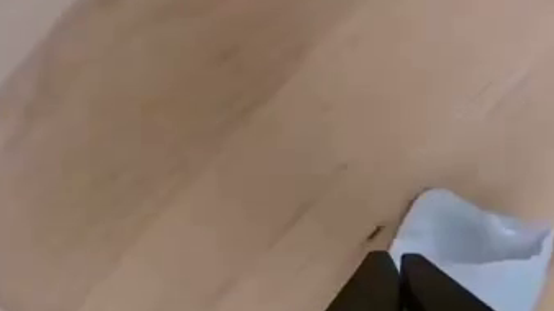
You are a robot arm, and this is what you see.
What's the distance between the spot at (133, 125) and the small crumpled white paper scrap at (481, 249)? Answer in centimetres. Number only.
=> 10.0
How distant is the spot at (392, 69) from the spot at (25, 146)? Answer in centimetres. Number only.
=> 8.9
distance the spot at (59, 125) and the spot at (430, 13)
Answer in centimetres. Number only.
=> 9.3
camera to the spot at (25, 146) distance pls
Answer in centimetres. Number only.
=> 12.9
